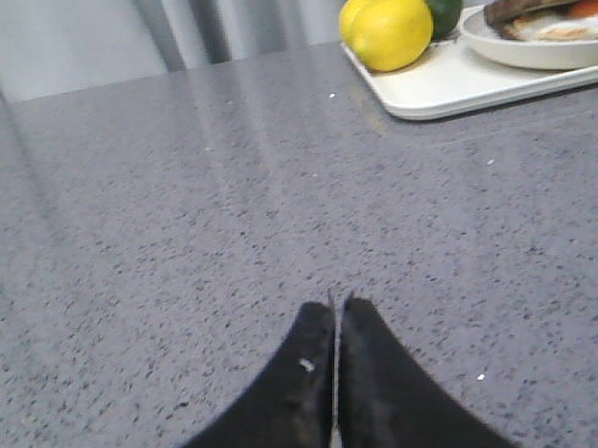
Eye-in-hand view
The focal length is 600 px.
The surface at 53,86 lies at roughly 69.8 cm from the camera.
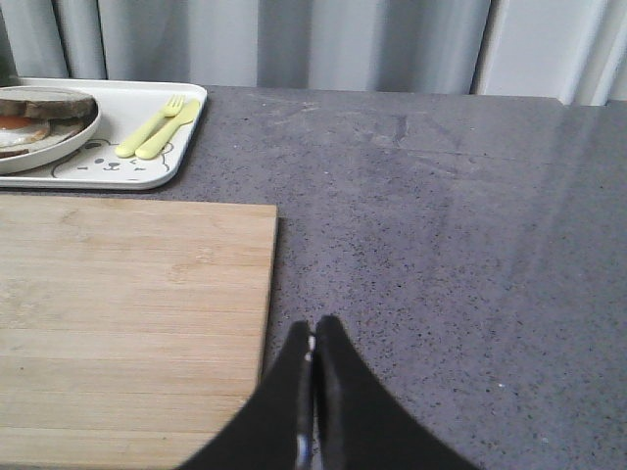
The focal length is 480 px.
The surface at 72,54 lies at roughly 70.5 cm from the camera.
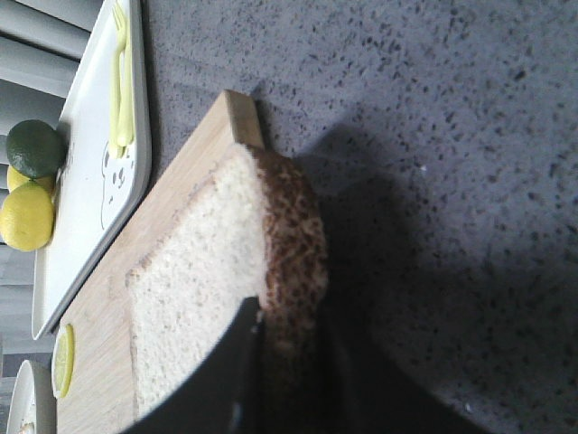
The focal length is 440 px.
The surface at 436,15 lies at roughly 13.9 cm from the camera.
